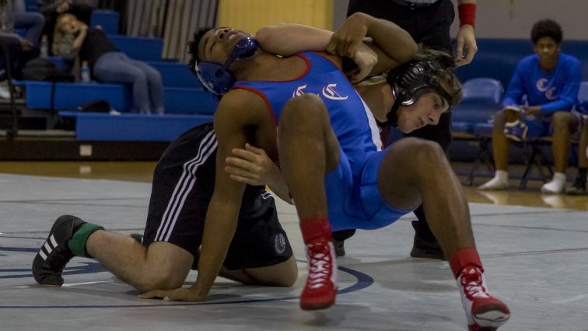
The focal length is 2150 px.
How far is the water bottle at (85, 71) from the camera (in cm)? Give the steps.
Endpoints: (83, 61), (86, 82)
True size ≈ 20.5 cm
Size in pixels = √((86 − 83)² + (82 − 61)²) = 21 px
Depth = focal length × true size / size in pixels = 2150 × 20.5 / 21 = 2098.8 cm
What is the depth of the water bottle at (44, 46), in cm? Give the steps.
Endpoints: (44, 34), (44, 57)
True size ≈ 22.1 cm
Size in pixels = 57 − 34 = 23 px
Depth = focal length × true size / size in pixels = 2150 × 22.1 / 23 = 2065.9 cm
